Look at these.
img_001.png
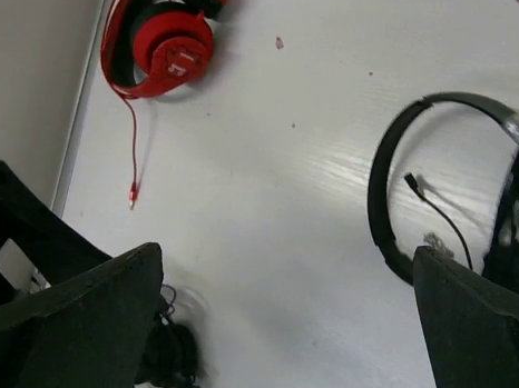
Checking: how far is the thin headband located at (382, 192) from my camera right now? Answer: Around 36.6 centimeters.
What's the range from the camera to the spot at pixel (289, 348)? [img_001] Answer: Around 43.1 centimeters.
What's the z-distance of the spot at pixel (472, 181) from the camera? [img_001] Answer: Around 33.4 centimeters.
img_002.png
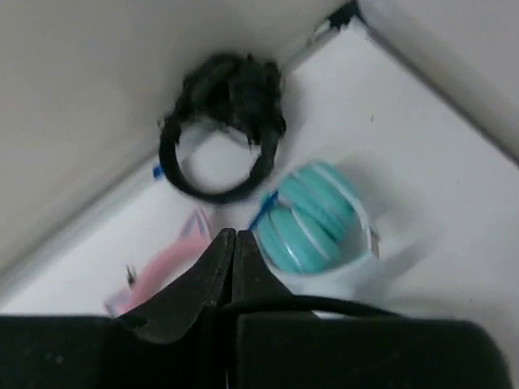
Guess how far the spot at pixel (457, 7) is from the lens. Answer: Around 37.1 centimeters.
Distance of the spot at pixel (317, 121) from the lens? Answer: Around 53.4 centimeters.
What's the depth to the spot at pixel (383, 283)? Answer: Around 44.1 centimeters.
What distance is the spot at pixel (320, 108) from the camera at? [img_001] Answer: Around 42.5 centimeters.
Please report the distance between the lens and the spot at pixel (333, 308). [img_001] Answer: Around 40.3 centimeters.
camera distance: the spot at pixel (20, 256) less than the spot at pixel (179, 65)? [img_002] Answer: No.
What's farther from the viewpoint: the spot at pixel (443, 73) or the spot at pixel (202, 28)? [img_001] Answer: The spot at pixel (202, 28).
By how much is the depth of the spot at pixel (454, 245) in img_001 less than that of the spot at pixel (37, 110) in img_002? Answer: 14.5 centimeters.
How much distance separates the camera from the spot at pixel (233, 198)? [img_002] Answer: Around 51.9 centimeters.
